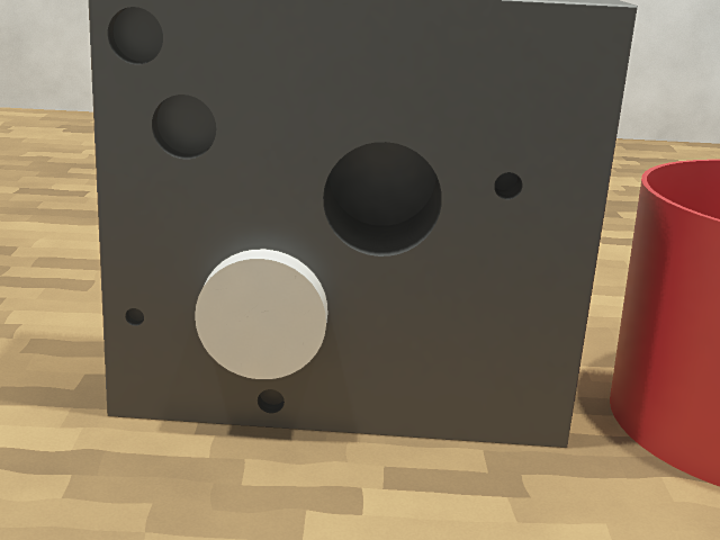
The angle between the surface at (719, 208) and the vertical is 1 degree.
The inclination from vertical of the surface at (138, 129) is 0 degrees.
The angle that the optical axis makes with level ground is 21 degrees.
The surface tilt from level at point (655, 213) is 89 degrees.
